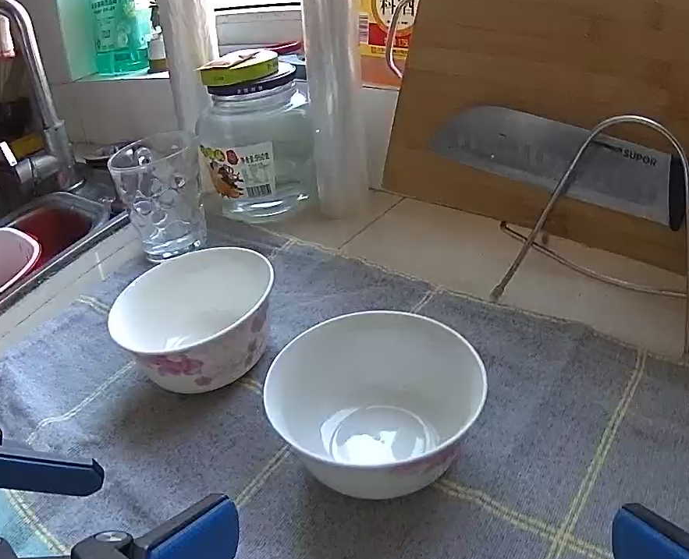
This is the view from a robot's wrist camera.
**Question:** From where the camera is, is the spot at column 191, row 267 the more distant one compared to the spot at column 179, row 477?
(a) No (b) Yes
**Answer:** (b)

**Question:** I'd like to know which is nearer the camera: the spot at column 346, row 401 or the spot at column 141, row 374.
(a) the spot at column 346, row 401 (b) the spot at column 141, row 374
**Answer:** (a)

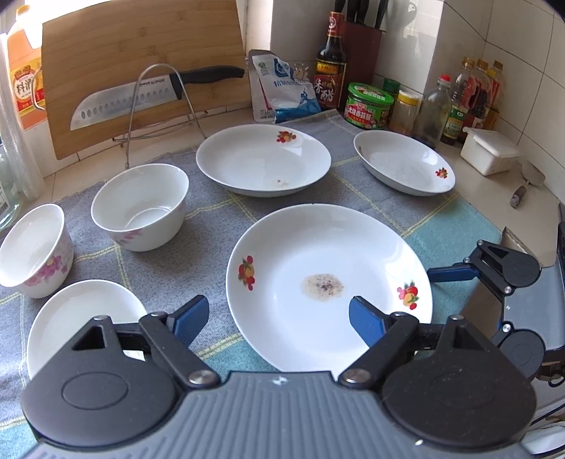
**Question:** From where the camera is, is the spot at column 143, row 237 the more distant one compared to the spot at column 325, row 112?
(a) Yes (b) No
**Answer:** (b)

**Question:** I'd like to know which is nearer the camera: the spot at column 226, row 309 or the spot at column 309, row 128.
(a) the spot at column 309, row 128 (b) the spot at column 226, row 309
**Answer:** (b)

